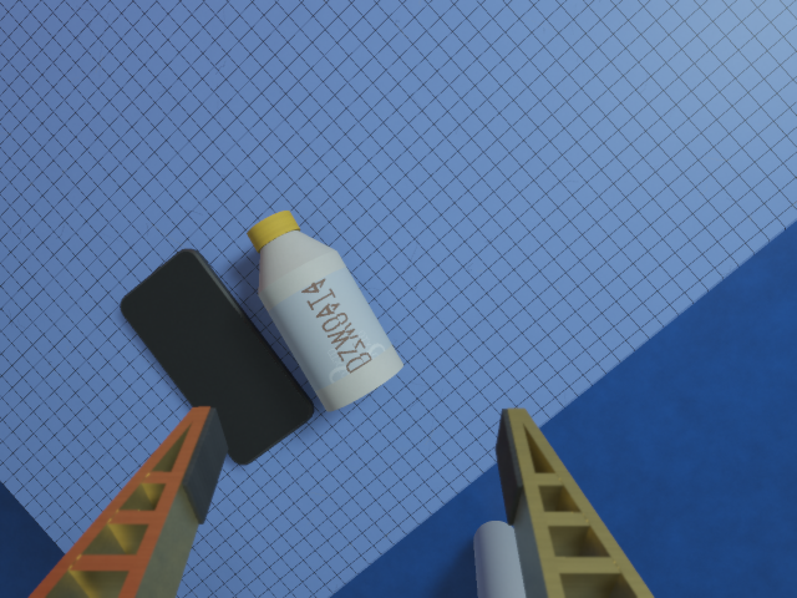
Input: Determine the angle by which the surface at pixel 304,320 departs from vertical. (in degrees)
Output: approx. 82°
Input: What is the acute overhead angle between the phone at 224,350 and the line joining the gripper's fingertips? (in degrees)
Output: approx. 53°
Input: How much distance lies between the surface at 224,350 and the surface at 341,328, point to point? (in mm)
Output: approx. 103 mm
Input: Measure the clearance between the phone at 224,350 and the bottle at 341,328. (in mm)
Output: approx. 22 mm
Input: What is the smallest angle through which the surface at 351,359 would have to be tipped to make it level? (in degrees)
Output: approx. 18°
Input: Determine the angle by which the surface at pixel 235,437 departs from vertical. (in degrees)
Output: approx. 90°
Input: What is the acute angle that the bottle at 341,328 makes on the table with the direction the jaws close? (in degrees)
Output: approx. 59°
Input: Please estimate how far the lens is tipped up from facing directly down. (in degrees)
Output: approx. 7°
